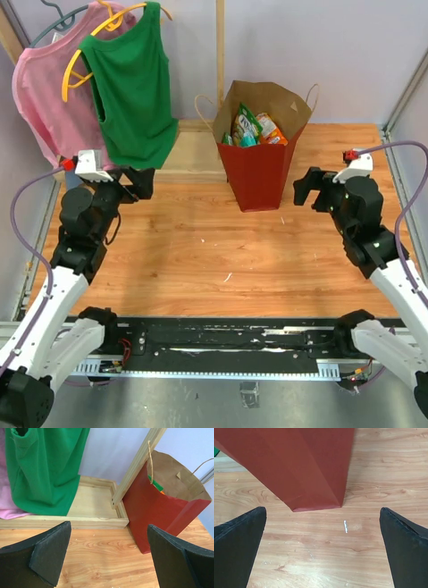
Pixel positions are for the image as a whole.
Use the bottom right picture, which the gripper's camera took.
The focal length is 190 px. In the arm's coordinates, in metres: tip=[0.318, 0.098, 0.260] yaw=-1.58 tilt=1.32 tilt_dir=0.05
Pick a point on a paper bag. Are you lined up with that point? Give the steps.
Paper bag: at (297, 439)
Spot straight below the gripper: (358, 552)
Gap right in the image ≈ -0.046 m
Gap up in the image ≈ 0.114 m
Image right, in the arm's axes = (cos(yaw), sin(yaw)) = (cos(-1.58), sin(-1.58)) = (-0.009, -1.000)
Image up, in the arm's axes = (-sin(yaw), cos(yaw)) = (1.000, -0.009)
Move = gap right × image right + gap up × image up = -0.046 × (-0.009, -1.000) + 0.114 × (1.000, -0.009) = (0.114, 0.045) m
New position = tip + move = (0.318, 0.098) + (0.114, 0.045) = (0.432, 0.143) m
Distance to move = √(0.114² + 0.045²) = 0.123 m
Lined up (within 0.02 m)? 0.123 ≥ 0.02, so no
